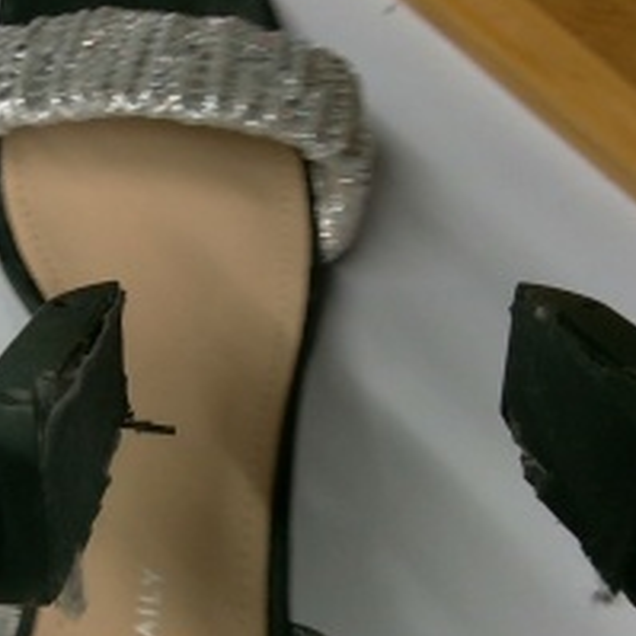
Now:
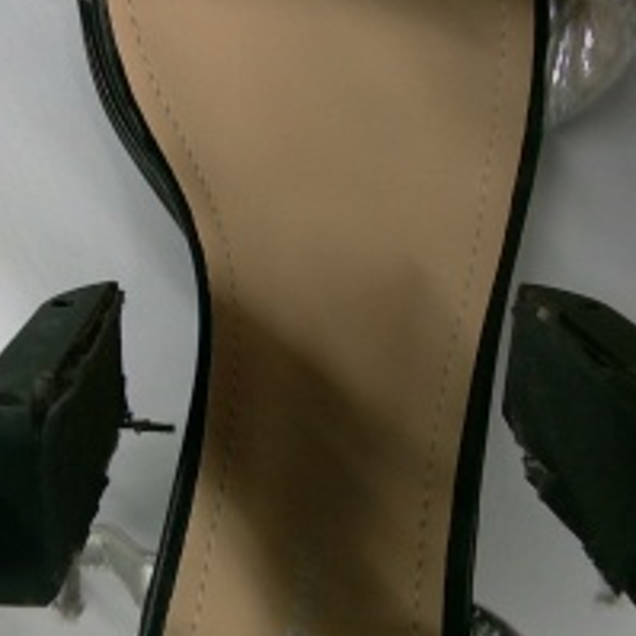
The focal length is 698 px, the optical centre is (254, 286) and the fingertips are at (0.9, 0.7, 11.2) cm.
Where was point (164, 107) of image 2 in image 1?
[45, 258]
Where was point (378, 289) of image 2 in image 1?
[204, 371]
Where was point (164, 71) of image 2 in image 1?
[45, 233]
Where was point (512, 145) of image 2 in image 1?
[297, 270]
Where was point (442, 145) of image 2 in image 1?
[247, 272]
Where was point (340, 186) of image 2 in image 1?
[175, 304]
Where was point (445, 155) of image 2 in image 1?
[250, 278]
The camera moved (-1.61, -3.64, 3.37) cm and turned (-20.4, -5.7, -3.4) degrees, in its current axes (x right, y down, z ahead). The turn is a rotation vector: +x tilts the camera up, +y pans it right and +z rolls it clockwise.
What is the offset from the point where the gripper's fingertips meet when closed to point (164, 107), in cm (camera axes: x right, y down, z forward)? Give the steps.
In image 1: (45, 258)
Lens distortion: small
Without the rotation = (45, 258) rotated by (20.4, 5.7, 3.4) degrees = (115, -13)
Disparity in y = -13 − 107 = -120 px
Pixels from centre = -13 − 286 = -299 px
Depth = (focal length × move down − pixels from centre × move ahead) ÷ disparity = (698 × (-3.64) − (-299) × 3.37) ÷ (-120) = (-2540.72 − (-1007.63)) ÷ (-120) = -1533.09 ÷ (-120) = 12.8 cm
Right of the camera = (x − centre x) × depth ÷ focal length = (164 − 254) × 12.8 ÷ 698 = -1.7 cm
Down from the camera = (y − centre y) × depth ÷ focal length = (107 − 286) × 12.8 ÷ 698 = -3.3 cm
From the fingertips = (right, down, depth) − fingertips = (-1.7, -3.3, 12.8) − (0.9, 0.7, 11.2) = (-2.6, -4.0, 1.6) cm
Is that point where the fingertips would close? no
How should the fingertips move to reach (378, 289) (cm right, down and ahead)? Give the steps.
In image 1: (204, 371)
Lens distortion: small
Without the rotation = (204, 371) rotated by (20.4, 5.7, 3.4) degrees = (276, 118)
Disparity in y = 118 − 289 = -171 px
Pixels from centre = 118 − 286 = -168 px
Depth = (focal length × move down − pixels from centre × move ahead) ÷ disparity = (698 × (-3.64) − (-168) × 3.37) ÷ (-171) = (-2540.72 − (-566.16)) ÷ (-171) = -1974.56 ÷ (-171) = 11.5 cm
Right of the camera = (x − centre x) × depth ÷ focal length = (378 − 254) × 11.5 ÷ 698 = 2.0 cm
Down from the camera = (y − centre y) × depth ÷ focal length = (289 − 286) × 11.5 ÷ 698 = 0.0 cm
From the fingertips = (right, down, depth) − fingertips = (2.0, 0.0, 11.5) − (0.9, 0.7, 11.2) = (1.1, -0.7, 0.3) cm
Is that point where the fingertips would close? yes
